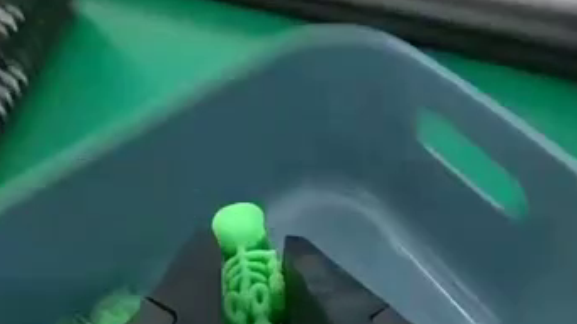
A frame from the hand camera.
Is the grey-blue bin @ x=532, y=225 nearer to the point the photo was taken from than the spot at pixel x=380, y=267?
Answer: Yes.
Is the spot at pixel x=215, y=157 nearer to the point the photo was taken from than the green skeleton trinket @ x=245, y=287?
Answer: No.
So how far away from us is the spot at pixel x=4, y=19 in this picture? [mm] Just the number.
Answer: 204
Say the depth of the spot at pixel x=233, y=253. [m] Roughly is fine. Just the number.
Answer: 0.10
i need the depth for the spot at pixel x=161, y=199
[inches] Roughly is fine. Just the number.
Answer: 6
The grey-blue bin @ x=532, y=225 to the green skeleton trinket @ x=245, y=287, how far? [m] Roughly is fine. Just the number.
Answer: 0.07
